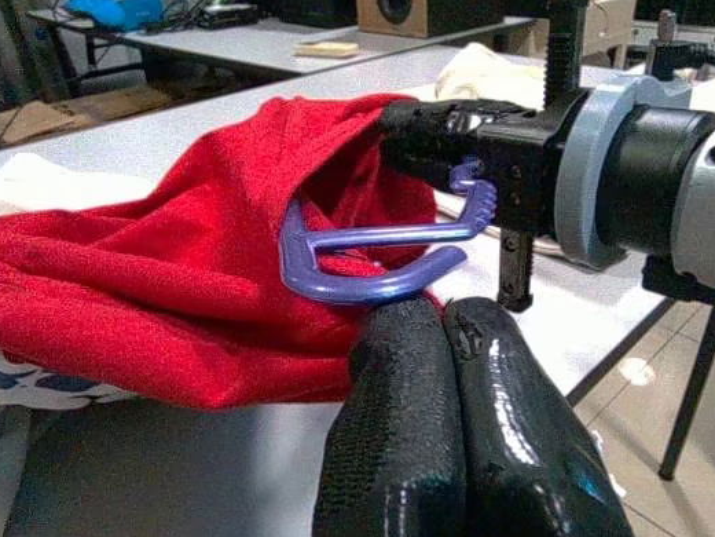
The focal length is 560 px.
> Pixel (585, 371) from pixel (470, 225), distance (cm)? Round it. Don't use digits.
Nineteen centimetres.
> Along the viewing direction, how far away is pixel (470, 225) (cm)? Round it. Don't use digits.
Sixteen centimetres.
> I'd like the distance from the camera to pixel (417, 266). In cm, please. Round it. Don't use digits.
Eleven centimetres.
> Checking: how far is pixel (319, 291) from my camera right now (cm)? Round it. Don't use digits.
Ten centimetres.
> Camera-to-pixel (648, 450) range (cm)? Round it. Don't use digits.
One hundred two centimetres.
> What distance separates pixel (341, 292) from the camera (cm)? Round it. Don't use digits.
Ten centimetres.
